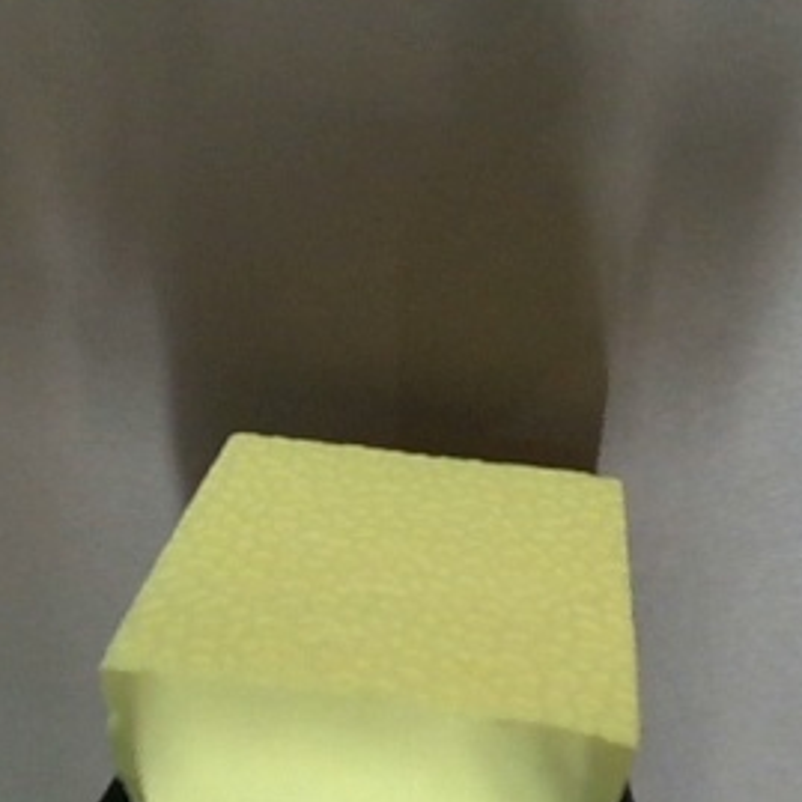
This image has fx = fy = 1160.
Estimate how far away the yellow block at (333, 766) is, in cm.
12.4
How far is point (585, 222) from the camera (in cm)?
17.0
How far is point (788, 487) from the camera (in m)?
0.18
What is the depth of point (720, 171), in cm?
16.3
